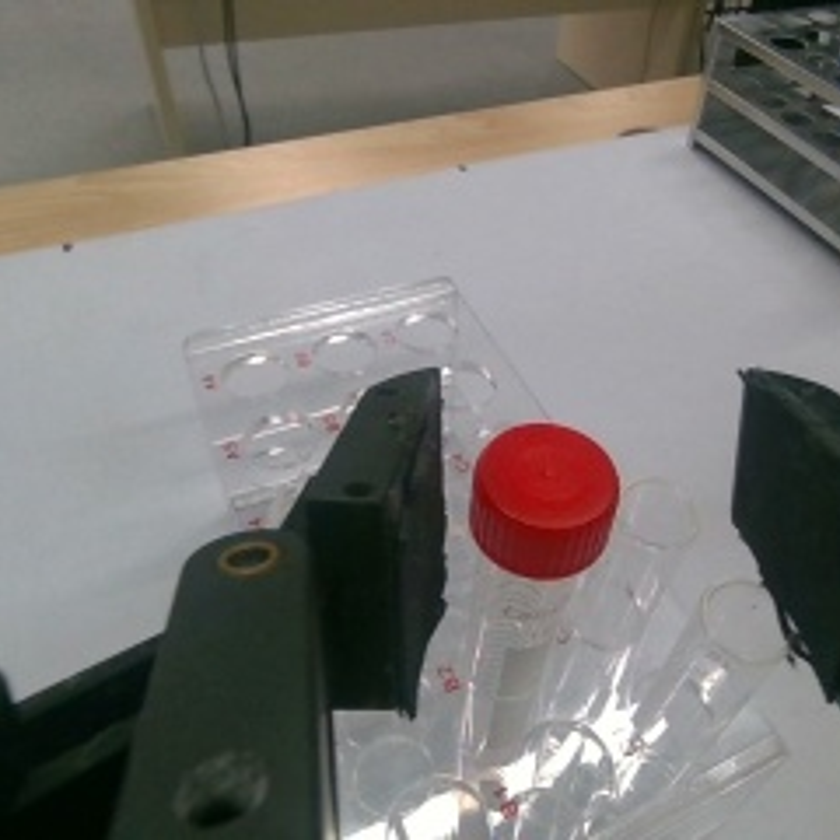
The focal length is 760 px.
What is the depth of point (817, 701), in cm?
22.0
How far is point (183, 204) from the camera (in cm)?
40.9
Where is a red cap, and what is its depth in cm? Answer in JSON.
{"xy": [544, 512], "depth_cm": 10.2}
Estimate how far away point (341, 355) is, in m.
0.206
